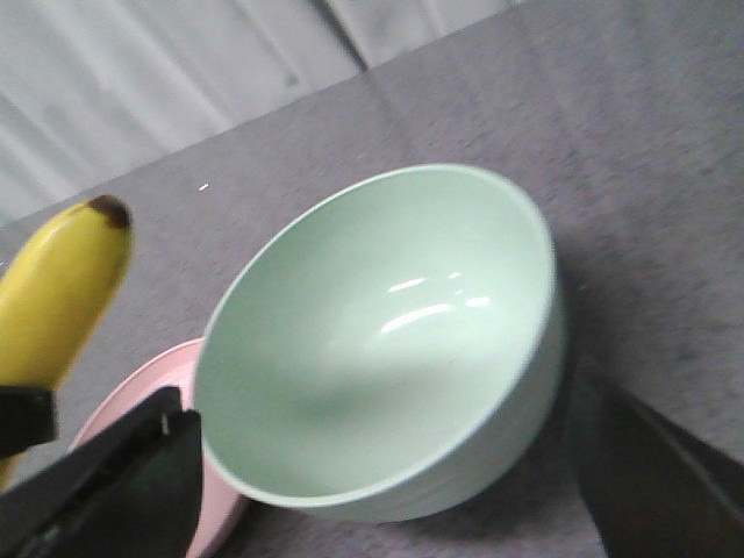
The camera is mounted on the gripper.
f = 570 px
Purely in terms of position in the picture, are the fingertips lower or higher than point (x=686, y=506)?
Higher
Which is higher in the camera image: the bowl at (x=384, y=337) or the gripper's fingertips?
The bowl at (x=384, y=337)
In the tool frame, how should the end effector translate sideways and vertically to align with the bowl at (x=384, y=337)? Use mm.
5 millimeters to the right; 101 millimeters down
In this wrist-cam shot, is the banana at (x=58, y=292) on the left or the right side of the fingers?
Left
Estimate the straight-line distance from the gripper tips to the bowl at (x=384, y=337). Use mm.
251 millimeters
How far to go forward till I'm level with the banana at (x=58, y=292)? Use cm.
9.5 centimeters
